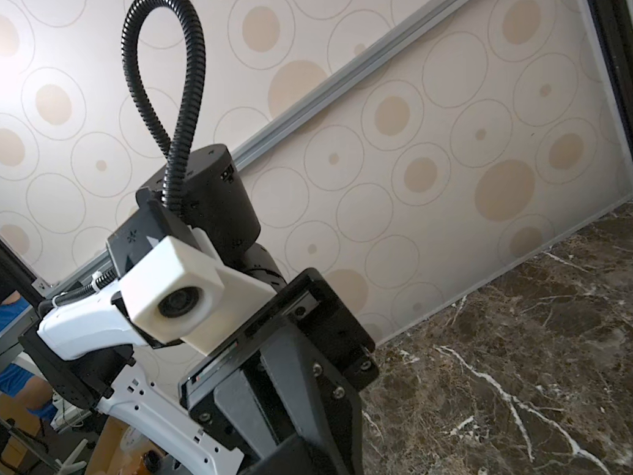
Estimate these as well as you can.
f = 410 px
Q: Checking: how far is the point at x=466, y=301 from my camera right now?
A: ~77.5 cm
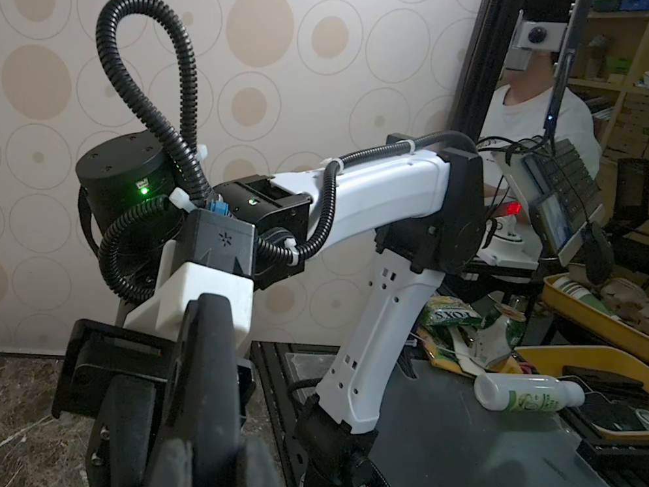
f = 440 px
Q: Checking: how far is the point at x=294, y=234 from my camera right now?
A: ~32.6 cm
